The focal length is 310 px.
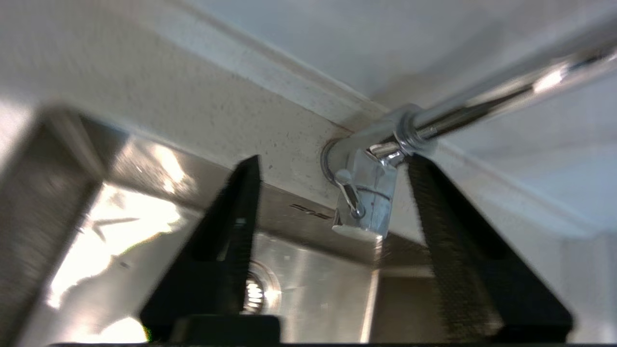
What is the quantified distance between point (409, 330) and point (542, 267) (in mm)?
247

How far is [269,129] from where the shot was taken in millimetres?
313

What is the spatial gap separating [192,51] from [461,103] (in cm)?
22.9

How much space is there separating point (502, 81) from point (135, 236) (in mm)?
445

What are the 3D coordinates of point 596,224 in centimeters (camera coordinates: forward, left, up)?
(47.4, -44.1, -6.7)

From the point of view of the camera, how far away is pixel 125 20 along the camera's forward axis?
10.36 inches

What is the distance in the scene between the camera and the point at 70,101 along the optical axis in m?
0.236

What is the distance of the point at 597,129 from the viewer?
30.0 centimetres

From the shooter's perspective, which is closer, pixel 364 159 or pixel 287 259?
pixel 364 159

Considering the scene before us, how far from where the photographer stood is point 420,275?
1.576 feet

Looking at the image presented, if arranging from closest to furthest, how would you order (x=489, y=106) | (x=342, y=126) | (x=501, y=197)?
(x=489, y=106), (x=342, y=126), (x=501, y=197)

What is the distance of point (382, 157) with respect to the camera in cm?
25.8

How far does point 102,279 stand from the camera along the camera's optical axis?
0.397 meters

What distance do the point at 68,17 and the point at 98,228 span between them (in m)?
0.262

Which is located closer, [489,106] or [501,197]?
[489,106]

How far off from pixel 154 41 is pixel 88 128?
0.094 m

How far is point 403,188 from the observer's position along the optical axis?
39.8 centimetres

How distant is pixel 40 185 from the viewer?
0.282 metres

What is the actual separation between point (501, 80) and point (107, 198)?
45.3cm

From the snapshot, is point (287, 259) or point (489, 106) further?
point (287, 259)

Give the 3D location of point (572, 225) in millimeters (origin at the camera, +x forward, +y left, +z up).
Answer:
(496, -425, -72)

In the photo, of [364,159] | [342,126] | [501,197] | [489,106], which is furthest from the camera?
[501,197]

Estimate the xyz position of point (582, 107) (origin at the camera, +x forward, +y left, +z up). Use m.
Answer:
(0.282, -0.250, 0.067)
